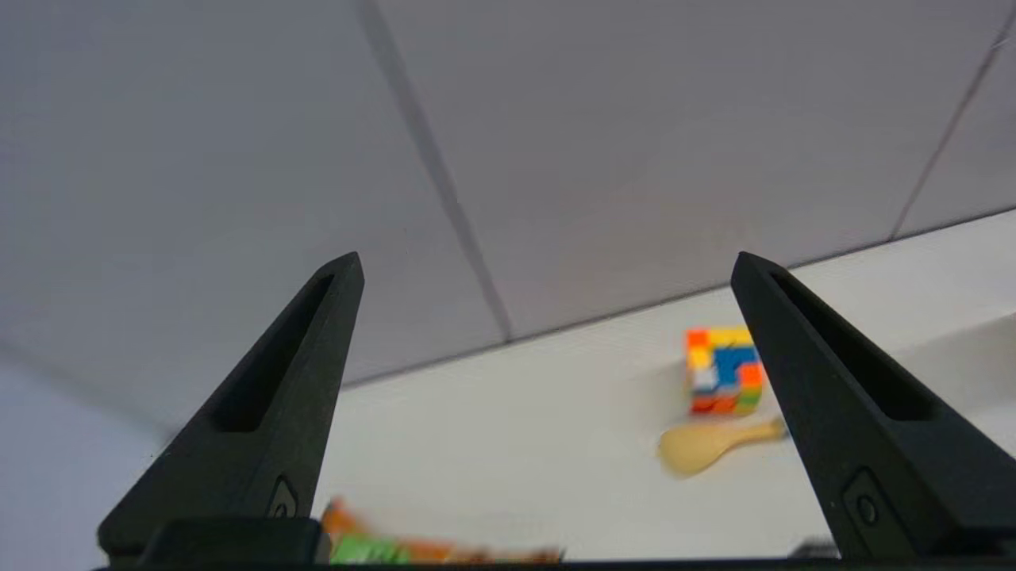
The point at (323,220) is 9 in above the tabletop.
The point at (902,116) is 6 in above the tabletop.
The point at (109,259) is 10 in above the tabletop.
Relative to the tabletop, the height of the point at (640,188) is 7 in.
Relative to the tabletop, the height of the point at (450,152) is 10 in.
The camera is 18 in above the tabletop.
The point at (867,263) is 0 in above the tabletop.
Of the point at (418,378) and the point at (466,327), the point at (418,378) is lower.
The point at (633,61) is 11 in above the tabletop.
